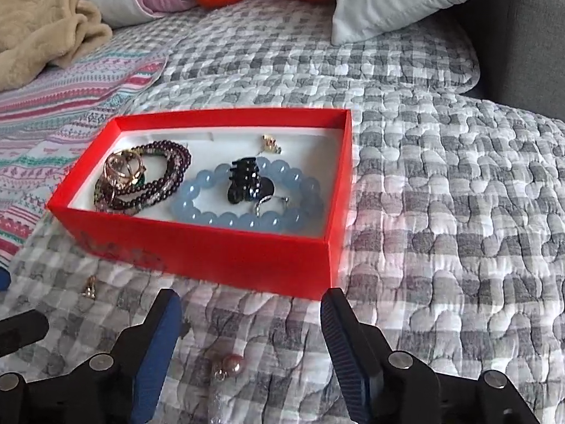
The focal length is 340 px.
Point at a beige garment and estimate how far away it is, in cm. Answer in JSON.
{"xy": [40, 21], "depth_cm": 68.4}
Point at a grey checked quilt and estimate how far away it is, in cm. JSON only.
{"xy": [482, 255], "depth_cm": 16.4}
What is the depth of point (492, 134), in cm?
21.7
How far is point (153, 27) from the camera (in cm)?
73.3
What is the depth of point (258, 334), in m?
0.169
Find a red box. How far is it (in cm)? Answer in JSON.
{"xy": [288, 265], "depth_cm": 15.2}
